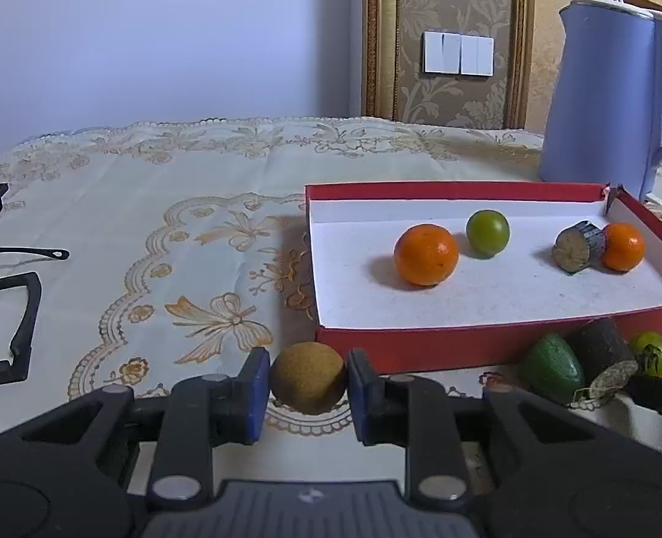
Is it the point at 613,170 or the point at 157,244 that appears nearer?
the point at 157,244

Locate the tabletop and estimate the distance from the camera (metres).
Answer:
[110,202], 0.426 metres

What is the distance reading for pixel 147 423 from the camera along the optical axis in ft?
0.293

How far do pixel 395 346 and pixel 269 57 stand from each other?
846mm

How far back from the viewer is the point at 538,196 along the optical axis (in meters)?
0.395

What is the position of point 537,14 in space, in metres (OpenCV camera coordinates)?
(0.515, -0.613, 0.901)

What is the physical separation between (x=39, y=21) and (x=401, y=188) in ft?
2.960

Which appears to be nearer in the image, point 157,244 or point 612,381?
point 612,381

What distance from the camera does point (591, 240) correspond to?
0.309m

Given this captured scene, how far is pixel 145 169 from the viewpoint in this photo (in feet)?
1.643

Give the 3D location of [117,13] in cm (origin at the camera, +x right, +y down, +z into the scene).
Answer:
(-44.9, -53.7, 77.1)

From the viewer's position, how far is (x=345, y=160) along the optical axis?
0.524 m

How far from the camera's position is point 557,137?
1.531 ft

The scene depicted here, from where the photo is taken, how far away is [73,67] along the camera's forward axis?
80.3cm

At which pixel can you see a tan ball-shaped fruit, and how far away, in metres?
(308,377), 0.129 metres

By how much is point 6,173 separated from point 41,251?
12.27 inches

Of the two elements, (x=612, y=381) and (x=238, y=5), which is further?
(x=238, y=5)

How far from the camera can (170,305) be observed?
285 mm

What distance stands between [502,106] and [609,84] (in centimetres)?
61.3
